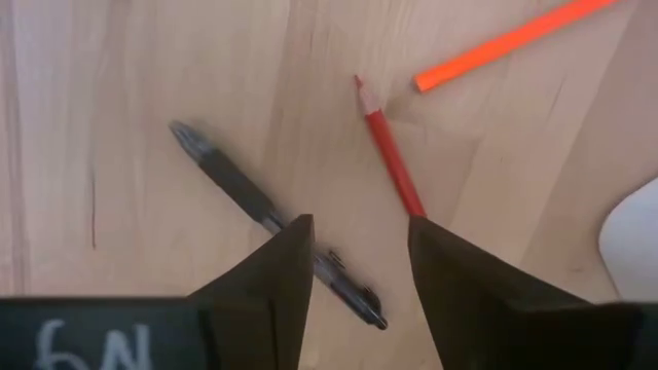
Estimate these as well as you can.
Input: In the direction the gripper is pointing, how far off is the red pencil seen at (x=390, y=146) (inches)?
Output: Approximately 1.7 in
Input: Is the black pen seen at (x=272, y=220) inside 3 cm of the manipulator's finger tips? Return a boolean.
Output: False
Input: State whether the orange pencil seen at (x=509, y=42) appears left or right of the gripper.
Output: Right
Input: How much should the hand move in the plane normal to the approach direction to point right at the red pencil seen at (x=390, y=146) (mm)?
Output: 16 mm right / 21 mm up
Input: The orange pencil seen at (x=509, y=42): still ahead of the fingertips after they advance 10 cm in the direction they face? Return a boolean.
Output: False
